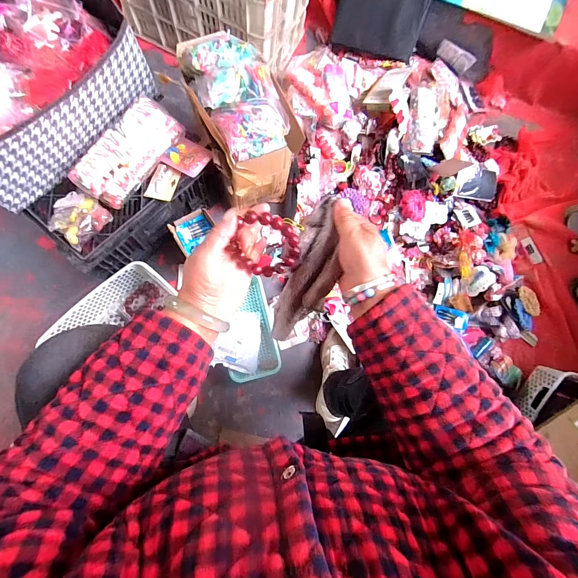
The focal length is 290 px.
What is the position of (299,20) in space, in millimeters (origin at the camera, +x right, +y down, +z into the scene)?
(33, -864, 948)

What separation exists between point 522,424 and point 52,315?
0.97m

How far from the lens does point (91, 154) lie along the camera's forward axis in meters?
0.57

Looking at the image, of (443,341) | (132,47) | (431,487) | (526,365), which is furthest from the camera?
(526,365)

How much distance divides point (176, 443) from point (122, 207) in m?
0.51

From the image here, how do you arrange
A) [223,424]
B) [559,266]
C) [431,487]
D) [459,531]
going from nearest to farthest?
[459,531] < [431,487] < [223,424] < [559,266]

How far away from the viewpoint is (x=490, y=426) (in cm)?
26.9

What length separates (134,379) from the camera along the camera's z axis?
0.867 feet

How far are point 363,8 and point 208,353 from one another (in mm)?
1148

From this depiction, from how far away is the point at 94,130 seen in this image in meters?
0.59

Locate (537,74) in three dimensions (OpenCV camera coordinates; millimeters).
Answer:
(873, -755, 1036)

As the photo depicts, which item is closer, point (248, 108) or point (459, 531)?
point (459, 531)

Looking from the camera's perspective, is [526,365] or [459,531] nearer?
[459,531]

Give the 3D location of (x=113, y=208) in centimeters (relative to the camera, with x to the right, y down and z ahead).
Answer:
(-36.9, -17.0, 61.8)

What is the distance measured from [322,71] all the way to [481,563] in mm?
1068

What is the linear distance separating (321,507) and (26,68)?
2.519 feet

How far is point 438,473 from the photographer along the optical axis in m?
0.29

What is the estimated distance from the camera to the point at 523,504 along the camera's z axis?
0.704ft

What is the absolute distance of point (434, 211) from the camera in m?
0.92

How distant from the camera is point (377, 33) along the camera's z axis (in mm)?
937

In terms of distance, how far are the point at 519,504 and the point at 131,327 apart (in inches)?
13.77

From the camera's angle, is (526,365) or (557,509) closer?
(557,509)

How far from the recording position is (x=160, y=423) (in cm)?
27.5
